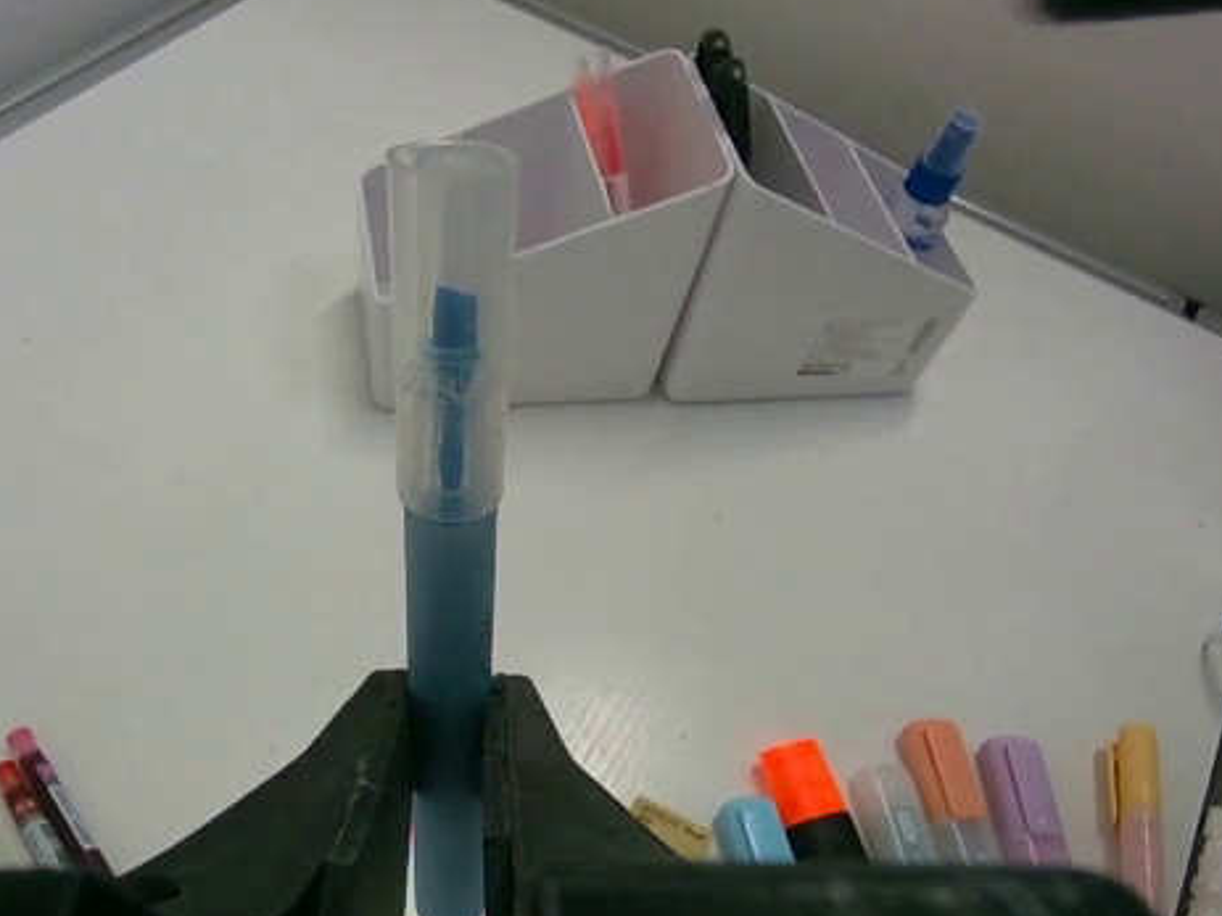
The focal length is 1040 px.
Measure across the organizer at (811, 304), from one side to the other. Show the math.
Physical span ~ 12.7 cm
Edge pixels: (798, 397), (875, 155)
Span in pixels = sqrt((875 - 798)**2 + (397 - 155)**2) = 254 px
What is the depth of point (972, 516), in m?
0.502
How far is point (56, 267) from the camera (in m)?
0.529
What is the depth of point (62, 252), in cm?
53.6
